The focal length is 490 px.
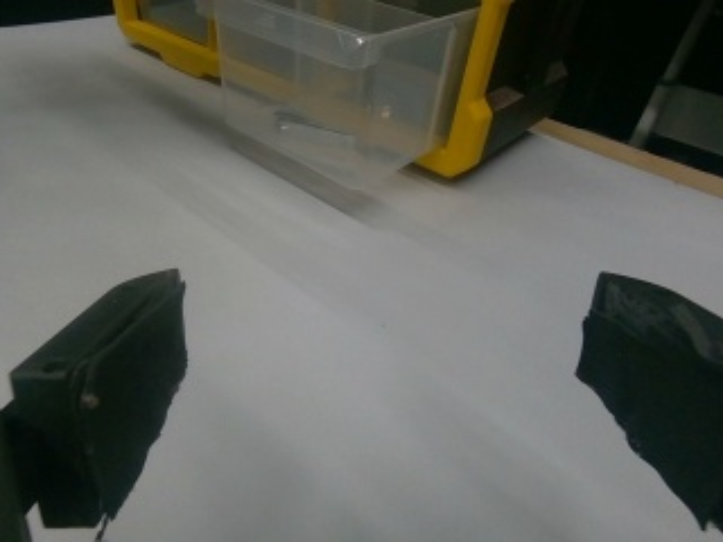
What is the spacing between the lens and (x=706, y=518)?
0.07 meters

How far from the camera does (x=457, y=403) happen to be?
0.19m

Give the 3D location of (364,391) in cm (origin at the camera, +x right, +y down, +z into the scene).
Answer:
(0.1, 4.7, 19.0)

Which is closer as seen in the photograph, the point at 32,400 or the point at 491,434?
the point at 32,400

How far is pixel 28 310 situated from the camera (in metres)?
0.20

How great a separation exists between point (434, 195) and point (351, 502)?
0.21 m

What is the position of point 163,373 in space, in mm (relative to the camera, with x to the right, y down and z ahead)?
(-33, 17, 81)

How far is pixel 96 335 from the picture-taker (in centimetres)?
6.7

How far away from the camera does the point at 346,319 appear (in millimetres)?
219

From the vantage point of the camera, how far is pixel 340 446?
0.17 metres

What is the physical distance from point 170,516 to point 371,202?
0.668ft

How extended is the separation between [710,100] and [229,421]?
5.340 ft

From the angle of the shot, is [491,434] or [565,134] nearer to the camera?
[491,434]

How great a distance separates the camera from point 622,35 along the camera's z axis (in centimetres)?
137.6

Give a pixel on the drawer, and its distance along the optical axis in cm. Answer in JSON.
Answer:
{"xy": [353, 68], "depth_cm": 21.2}

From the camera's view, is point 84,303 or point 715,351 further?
point 84,303

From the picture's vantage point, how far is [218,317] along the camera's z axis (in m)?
0.21

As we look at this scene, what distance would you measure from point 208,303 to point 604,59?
5.092 ft
